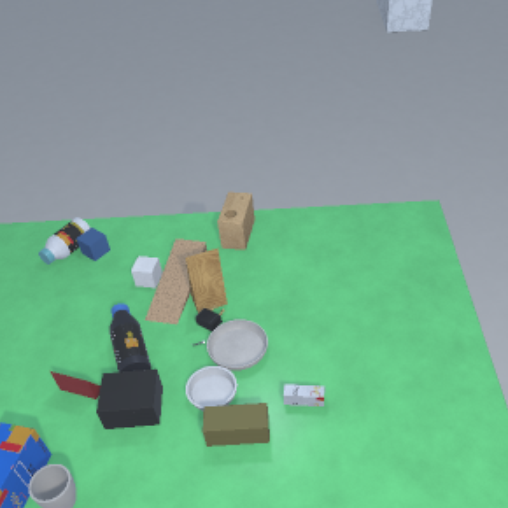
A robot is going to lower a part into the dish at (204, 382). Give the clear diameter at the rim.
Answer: 72 millimetres.
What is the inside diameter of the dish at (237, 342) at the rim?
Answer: 97 millimetres.
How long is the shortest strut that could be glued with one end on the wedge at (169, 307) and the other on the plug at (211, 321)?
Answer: 34 millimetres.
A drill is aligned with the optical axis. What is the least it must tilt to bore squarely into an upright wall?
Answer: 43°.
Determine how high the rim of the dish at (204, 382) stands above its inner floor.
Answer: 13 millimetres.
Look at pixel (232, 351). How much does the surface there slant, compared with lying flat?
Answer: 0°.
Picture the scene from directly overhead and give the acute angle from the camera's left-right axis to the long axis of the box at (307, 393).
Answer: 7°.
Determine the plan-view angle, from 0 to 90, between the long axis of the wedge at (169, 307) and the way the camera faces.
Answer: 18°.
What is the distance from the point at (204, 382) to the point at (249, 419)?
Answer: 128 millimetres.
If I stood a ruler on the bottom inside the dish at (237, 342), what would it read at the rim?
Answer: 16 millimetres.
